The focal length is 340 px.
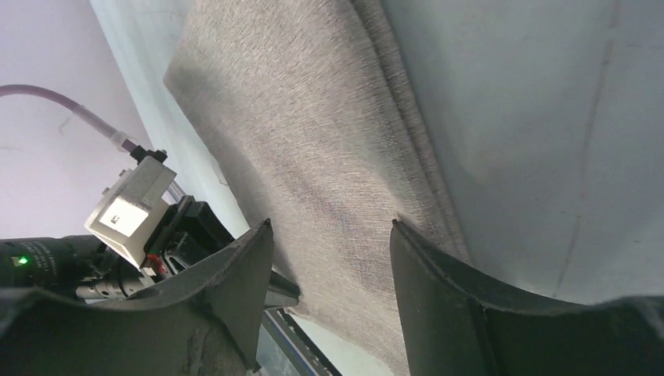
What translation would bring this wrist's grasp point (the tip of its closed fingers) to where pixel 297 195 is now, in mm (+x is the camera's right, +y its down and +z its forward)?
(-21, -12, 62)

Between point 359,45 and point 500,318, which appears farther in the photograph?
point 359,45

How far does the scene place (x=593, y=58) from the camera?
0.240 feet

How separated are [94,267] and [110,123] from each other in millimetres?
495

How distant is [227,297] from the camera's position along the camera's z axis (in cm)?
8.3

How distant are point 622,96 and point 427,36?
5.2 centimetres

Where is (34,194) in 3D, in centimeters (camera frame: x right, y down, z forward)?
(-56.6, 1.2, 62.8)

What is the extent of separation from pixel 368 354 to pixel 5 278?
0.244m

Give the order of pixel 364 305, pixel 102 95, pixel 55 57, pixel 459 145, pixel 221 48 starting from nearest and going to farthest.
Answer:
pixel 459 145 < pixel 221 48 < pixel 364 305 < pixel 55 57 < pixel 102 95

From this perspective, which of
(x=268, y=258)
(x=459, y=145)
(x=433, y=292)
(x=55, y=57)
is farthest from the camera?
(x=55, y=57)

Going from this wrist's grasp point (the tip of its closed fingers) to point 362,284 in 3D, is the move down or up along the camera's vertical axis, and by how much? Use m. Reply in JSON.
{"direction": "down", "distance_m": 0.041}

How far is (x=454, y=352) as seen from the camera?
2.80 inches

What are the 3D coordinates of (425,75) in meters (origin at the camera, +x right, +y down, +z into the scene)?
(0.029, -0.036, 0.108)

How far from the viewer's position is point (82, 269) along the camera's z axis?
26.2 centimetres

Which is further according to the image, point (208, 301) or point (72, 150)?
point (72, 150)

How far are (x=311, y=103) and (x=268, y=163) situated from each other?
81mm

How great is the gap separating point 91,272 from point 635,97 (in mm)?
339

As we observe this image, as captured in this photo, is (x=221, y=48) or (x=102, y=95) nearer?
(x=221, y=48)

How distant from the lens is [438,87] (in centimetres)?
10.7

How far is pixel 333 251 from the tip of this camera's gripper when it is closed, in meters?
0.065

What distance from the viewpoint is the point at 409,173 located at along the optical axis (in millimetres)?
126

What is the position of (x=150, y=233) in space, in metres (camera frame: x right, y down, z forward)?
(-0.138, 0.034, 0.251)

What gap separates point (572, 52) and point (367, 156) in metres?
0.079

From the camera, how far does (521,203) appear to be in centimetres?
10.2

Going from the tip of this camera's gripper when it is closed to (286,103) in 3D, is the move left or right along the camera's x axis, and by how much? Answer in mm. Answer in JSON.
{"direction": "left", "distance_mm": 23}

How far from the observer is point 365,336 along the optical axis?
23.5 cm

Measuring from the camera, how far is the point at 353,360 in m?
0.288
